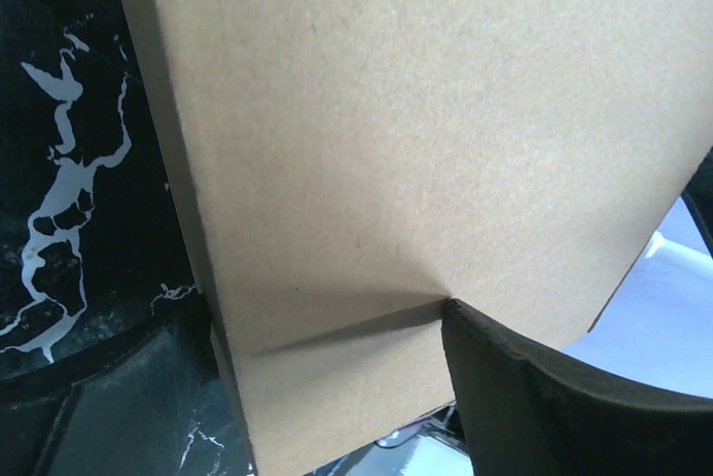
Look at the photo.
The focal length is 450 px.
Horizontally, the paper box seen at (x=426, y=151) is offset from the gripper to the right.
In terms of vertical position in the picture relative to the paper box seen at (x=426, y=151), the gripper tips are further down.
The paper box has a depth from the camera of 4.0 inches.
